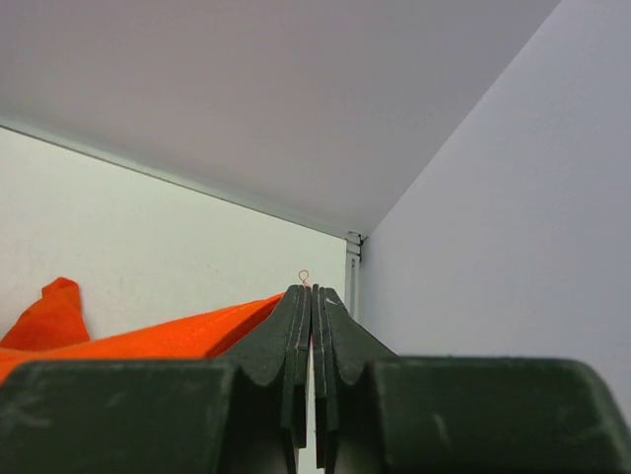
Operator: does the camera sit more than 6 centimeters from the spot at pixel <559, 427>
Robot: No.
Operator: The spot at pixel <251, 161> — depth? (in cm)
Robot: 78.4 centimeters.
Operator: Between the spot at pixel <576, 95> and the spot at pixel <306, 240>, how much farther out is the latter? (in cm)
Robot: 37.3 centimeters.
